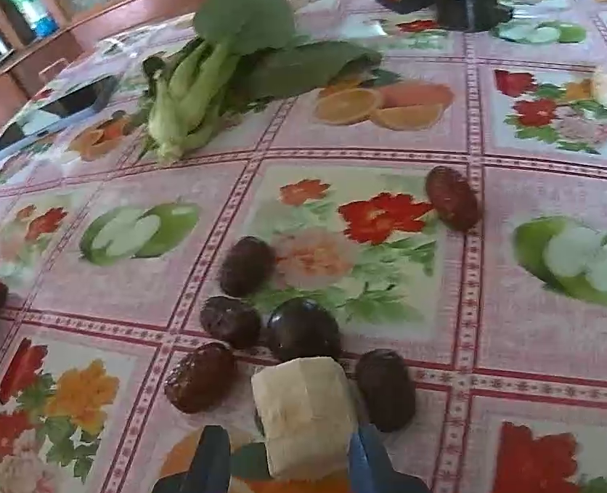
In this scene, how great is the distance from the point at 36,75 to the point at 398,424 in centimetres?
157.0

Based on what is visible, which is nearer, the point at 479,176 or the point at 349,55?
the point at 479,176

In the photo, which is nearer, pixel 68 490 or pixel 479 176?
pixel 68 490

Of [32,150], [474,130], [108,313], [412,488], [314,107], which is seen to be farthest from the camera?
[32,150]

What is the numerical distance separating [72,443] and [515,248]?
0.208 m

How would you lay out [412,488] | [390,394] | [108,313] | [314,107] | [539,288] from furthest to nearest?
[314,107], [108,313], [539,288], [390,394], [412,488]

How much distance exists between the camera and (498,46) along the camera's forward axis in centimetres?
29.9

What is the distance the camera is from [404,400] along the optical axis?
0.135 meters

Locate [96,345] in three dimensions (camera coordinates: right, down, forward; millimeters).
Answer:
(-100, 45, 195)

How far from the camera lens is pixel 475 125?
23.4 centimetres

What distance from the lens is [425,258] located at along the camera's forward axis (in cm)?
18.1

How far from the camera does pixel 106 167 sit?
0.311 m

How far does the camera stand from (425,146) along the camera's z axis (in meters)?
0.231

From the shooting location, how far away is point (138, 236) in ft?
0.784

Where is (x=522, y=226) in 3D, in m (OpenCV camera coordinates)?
(0.096, -0.012, 0.180)

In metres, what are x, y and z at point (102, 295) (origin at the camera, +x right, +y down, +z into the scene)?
(-0.105, 0.023, 0.216)

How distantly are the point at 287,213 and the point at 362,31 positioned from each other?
0.770ft

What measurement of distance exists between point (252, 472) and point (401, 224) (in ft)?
0.398

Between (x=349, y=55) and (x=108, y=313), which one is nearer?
(x=108, y=313)

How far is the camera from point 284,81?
304mm

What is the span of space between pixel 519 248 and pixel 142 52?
480 millimetres

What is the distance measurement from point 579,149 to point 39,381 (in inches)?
12.09

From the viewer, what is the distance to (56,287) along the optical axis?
23.3 cm
